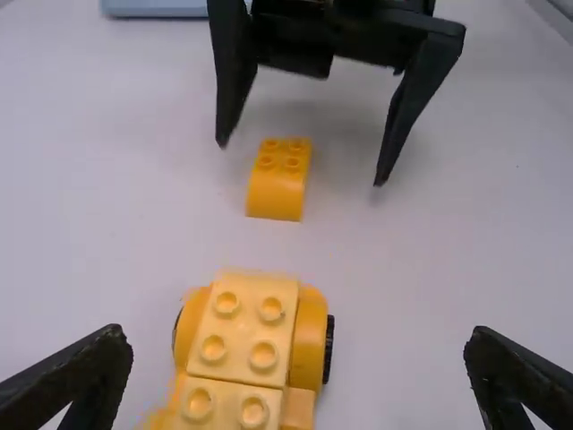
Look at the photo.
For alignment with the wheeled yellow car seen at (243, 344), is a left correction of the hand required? yep
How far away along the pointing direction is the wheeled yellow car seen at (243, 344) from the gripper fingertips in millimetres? roughly 16 millimetres
